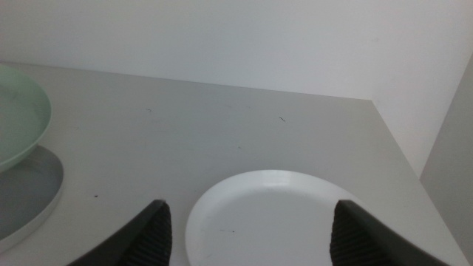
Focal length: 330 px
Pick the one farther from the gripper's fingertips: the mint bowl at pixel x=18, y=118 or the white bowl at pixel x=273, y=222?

the mint bowl

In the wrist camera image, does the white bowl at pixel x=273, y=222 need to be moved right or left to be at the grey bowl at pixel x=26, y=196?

left

